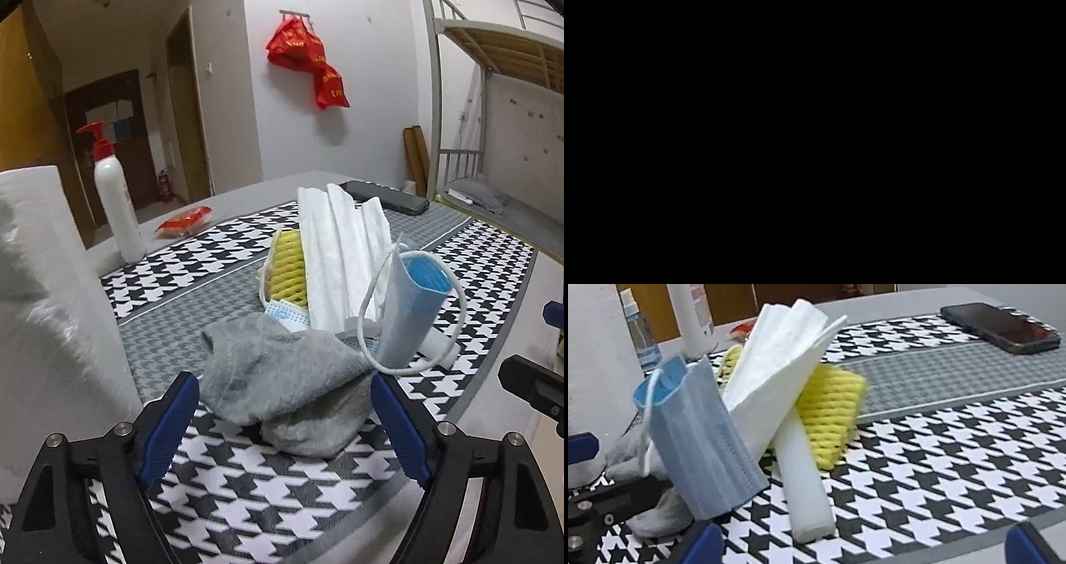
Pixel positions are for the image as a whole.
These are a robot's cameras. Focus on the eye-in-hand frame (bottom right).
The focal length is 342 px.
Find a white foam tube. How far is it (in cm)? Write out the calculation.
Pixel: (802, 475)
Endpoints: (781, 481), (817, 470)
Apparent size = √((817 − 781)² + (481 − 470)²) = 38 px
Actual size ≈ 2.2 cm
Distance = focal length × actual size ÷ apparent size = 342 × 2.2 ÷ 38 = 19.8 cm
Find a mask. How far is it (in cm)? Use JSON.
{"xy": [701, 436], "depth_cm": 15.1}
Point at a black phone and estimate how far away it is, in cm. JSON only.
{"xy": [999, 328], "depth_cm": 36.1}
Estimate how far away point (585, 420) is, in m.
0.214
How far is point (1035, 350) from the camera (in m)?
0.322
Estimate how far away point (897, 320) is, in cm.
45.3
